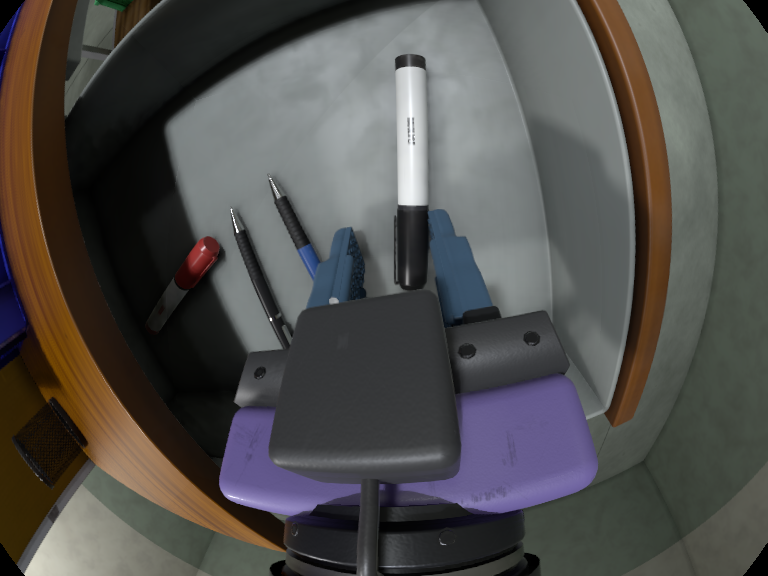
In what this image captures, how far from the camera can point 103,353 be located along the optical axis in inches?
3.41

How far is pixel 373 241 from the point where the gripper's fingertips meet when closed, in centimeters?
1.7

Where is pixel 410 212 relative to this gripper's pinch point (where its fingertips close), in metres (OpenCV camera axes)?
(0.008, -0.012, -0.013)

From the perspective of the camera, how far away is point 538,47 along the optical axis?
8.0 cm

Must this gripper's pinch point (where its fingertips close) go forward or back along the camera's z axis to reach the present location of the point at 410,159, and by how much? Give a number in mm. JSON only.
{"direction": "back", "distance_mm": 24}

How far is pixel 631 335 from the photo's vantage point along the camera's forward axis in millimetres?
87

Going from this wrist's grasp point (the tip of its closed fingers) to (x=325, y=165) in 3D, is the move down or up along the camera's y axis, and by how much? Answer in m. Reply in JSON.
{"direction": "up", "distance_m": 0.045}

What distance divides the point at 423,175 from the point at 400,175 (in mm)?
12

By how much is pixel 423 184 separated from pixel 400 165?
16 mm

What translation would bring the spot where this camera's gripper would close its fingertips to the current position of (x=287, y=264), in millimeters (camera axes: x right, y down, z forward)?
(-71, 12, 23)

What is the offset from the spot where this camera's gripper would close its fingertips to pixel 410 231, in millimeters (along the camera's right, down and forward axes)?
(8, -2, -10)

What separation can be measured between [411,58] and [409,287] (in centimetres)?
12.9

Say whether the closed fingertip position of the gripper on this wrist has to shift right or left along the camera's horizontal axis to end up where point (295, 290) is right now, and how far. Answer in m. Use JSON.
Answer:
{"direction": "left", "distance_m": 0.067}

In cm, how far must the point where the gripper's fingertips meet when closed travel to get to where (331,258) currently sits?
4.3

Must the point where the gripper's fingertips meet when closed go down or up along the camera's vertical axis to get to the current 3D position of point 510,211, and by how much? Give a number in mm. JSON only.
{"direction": "up", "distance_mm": 19}

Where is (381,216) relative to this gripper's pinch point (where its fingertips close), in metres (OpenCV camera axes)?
(-0.007, -0.015, 0.006)

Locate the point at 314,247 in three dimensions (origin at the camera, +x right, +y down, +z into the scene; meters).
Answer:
(-0.044, -0.026, 0.173)

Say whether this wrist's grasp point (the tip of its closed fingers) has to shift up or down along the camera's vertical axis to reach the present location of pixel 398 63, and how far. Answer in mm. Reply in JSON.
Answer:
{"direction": "up", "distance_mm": 92}

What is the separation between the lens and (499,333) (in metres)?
0.068

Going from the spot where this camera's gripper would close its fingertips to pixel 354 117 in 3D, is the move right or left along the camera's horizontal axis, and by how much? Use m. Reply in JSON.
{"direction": "left", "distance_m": 0.023}
